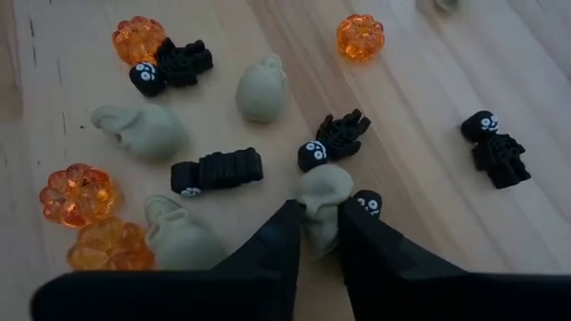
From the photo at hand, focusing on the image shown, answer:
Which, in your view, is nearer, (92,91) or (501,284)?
(501,284)

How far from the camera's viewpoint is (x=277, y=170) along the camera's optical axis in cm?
12.2

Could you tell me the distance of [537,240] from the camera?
123 millimetres

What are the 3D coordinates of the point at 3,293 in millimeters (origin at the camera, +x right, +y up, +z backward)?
(-97, -45, -98)

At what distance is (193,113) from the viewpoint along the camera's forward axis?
0.415ft

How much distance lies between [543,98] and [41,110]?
23.8cm

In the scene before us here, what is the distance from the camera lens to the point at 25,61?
12.7 centimetres

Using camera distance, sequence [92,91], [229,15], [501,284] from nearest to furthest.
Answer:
[501,284] < [92,91] < [229,15]

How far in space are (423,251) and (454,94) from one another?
10.8cm

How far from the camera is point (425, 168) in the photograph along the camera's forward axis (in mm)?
129

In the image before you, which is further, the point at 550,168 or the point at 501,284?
the point at 550,168

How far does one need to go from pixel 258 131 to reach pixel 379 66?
0.071 m

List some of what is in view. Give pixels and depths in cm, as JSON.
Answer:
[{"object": "pale skull", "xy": [323, 196], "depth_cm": 10.5}, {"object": "black skeleton", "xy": [332, 141], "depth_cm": 11.9}]

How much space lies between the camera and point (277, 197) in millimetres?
118

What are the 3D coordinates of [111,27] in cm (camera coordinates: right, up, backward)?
(-8.5, 6.5, -13.7)

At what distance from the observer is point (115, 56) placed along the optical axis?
5.21 inches

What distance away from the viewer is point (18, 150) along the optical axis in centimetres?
11.4

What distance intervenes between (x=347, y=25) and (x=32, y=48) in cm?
14.5
